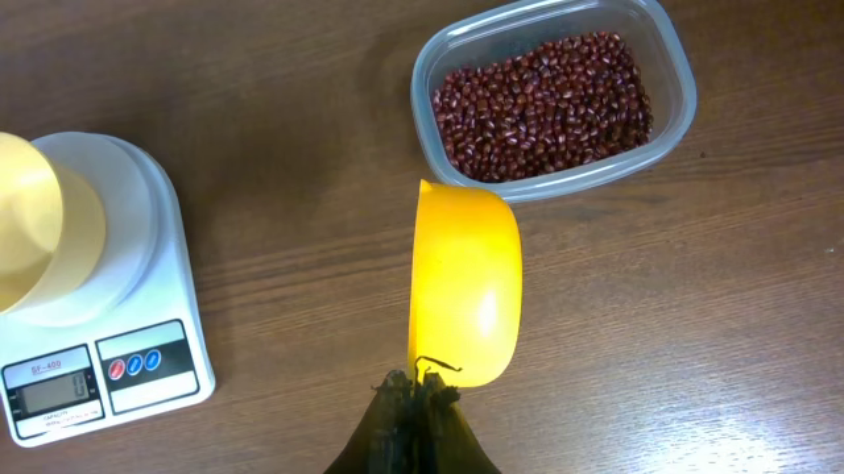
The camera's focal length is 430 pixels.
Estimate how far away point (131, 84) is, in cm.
36.3
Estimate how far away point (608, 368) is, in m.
0.30
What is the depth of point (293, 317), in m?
0.32
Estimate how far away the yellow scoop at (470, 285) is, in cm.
10.4
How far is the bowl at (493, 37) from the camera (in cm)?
25.1
